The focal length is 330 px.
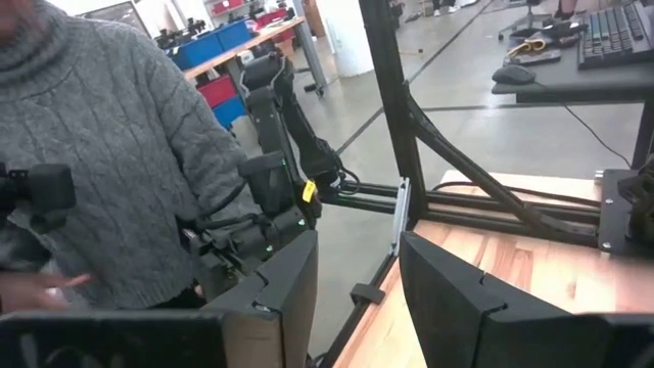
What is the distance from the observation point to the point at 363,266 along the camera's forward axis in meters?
1.776

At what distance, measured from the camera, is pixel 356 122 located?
3456mm

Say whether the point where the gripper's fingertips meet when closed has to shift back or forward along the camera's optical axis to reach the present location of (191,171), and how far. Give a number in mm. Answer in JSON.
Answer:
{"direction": "forward", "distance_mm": 446}

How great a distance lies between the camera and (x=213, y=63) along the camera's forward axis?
296.1 cm

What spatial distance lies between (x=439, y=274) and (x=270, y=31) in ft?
12.640

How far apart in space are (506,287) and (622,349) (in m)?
0.033

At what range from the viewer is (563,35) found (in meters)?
1.049

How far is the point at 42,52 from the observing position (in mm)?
430

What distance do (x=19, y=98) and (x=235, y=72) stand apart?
3199 mm

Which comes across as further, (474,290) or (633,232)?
(633,232)

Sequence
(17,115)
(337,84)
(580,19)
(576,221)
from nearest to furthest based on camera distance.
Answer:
1. (17,115)
2. (576,221)
3. (580,19)
4. (337,84)

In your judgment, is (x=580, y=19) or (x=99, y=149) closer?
(x=99, y=149)

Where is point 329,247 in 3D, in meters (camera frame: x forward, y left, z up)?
(1.981, -0.010, -0.374)

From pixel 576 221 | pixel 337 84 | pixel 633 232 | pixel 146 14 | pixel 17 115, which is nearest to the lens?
pixel 17 115

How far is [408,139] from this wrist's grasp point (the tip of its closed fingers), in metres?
0.515

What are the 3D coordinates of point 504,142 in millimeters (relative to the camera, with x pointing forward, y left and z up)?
(2433, -1304, 315)

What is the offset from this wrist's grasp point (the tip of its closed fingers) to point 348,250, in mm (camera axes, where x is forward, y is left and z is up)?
(1801, -111, -360)

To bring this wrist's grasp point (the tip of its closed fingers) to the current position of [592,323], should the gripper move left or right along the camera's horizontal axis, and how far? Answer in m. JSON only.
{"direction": "right", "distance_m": 0.020}

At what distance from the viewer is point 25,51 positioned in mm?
417

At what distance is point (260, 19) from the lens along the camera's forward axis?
3746mm

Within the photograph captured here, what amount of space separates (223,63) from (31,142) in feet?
10.563

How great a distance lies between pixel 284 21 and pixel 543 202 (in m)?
3.720

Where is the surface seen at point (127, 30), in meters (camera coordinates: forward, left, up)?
(0.512, 0.314, 0.243)

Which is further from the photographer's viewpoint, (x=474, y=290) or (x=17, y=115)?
(x=17, y=115)

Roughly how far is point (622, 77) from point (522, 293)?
3.347 feet

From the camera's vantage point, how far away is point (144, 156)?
1.672 ft

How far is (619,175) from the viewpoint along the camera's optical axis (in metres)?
0.593
